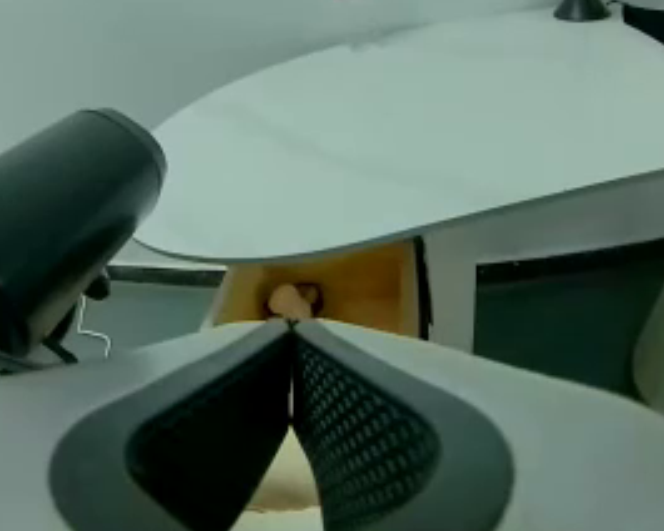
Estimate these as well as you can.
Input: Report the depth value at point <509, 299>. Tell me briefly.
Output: The distance between the lens and point <509, 299> is 108.7 centimetres.
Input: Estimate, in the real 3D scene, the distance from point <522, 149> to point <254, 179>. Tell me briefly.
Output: The real-world distance between point <522, 149> and point <254, 179> is approximately 25.4 centimetres.
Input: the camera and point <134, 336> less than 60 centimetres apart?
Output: no
